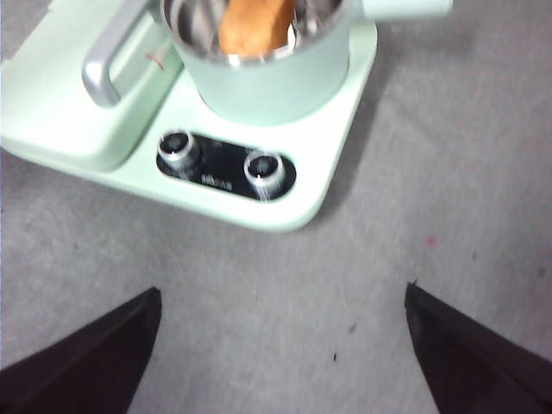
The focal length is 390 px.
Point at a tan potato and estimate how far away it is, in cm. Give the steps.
Pixel: (254, 26)
Opposite edges: (219, 28), (287, 28)
Apparent size = 287 - 219 = 68 px
True size: about 5.6 cm
Depth = focal length * true size / apparent size = 390 * 5.6 / 68 = 32.1 cm
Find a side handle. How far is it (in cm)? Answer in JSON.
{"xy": [100, 56], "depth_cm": 33.0}
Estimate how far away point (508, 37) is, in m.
0.43
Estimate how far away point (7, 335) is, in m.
0.37
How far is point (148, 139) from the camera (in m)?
0.37
